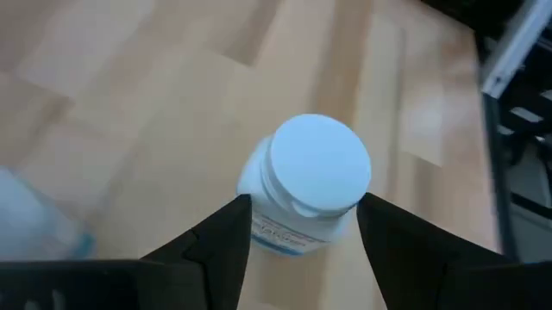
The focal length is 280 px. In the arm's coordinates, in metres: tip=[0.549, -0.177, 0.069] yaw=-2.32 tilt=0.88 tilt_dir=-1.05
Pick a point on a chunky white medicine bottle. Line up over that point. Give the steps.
Chunky white medicine bottle: pixel (315, 172)
Where the gripper would land: (304, 206)
Offset right in the picture: about -0.005 m (as if seen from straight overhead; perspective puts the point's pixel right of the landing spot)
Offset up in the picture: about 0.005 m
Picture right, in the arm's axes = (cos(yaw), sin(yaw)) = (cos(-2.32), sin(-2.32)) = (-0.681, -0.732)
Picture up, in the arm's axes = (-sin(yaw), cos(yaw)) = (0.732, -0.681)
Move = offset right * picture right + offset up * picture up = -0.005 * (-0.681, -0.732) + 0.005 * (0.732, -0.681) = (0.007, 0.000) m
New position = tip + move = (0.549, -0.177) + (0.007, 0.000) = (0.556, -0.177) m
Distance to move = sqrt(0.007^2 + 0.000^2) = 0.007 m
Lined up already (within 0.02 m)? 0.007 < 0.02, so yes
